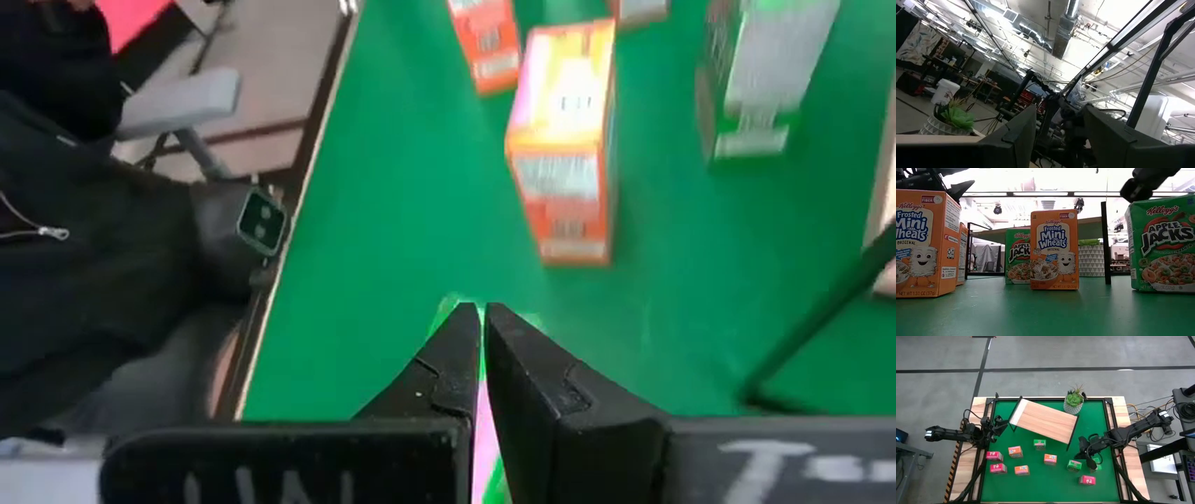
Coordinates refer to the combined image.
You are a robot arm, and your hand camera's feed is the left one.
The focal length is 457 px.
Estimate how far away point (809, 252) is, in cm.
24.6
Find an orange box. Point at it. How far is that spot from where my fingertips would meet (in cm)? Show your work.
Where the fingertips would meet: pixel (488, 327), depth ≈ 10.9 cm
Orange box: pixel (564, 140), depth ≈ 19.2 cm
Forward = object depth − fingertip depth = 19.2 − 10.9 = 8.3 cm
Right of the fingertips ≈ 4.0 cm
Down from the fingertips ≈ -6.4 cm
Total distance = √(forward² + right² + down²) = √(8.3² + 4.0² + (-6.4)²) = 11.2 cm
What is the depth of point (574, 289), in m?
0.281
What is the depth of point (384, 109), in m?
0.421
